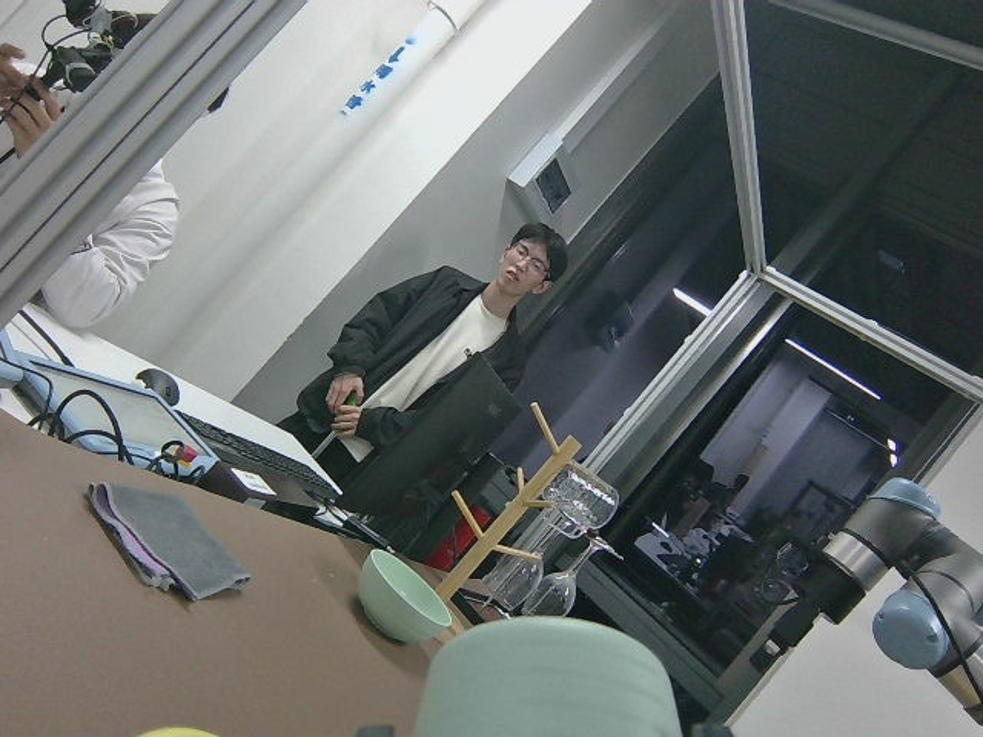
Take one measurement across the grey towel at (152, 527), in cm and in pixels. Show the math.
Actual size ≈ 12.8 cm
Opposite edges: (117, 487), (211, 594)
Size in pixels = √((211 - 117)² + (594 - 487)²) = 142 px
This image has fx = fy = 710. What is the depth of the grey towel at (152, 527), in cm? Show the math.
Depth = focal length × actual size / size in pixels = 710 × 12.8 / 142 = 64.0 cm
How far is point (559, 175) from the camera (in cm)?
294.3
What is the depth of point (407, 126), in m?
2.639
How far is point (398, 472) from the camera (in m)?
1.156
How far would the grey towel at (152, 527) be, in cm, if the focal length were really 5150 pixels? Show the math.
Depth = focal length × actual size / size in pixels = 5150 × 12.8 / 142 = 464.2 cm
